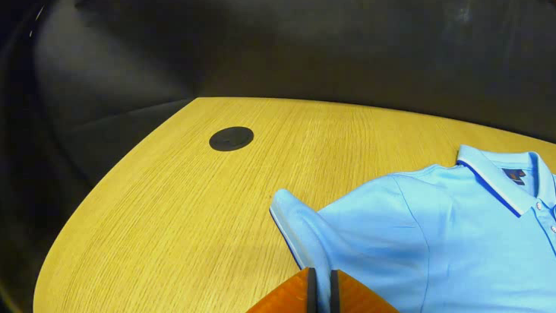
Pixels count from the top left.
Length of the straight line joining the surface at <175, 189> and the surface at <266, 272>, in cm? approx. 12.5cm
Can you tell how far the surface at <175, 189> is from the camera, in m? approx. 0.213m
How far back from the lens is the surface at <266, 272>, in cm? approx. 13.8cm
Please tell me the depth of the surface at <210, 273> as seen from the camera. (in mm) approx. 138mm
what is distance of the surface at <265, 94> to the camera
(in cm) approx. 37.3cm
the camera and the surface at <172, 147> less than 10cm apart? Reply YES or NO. NO
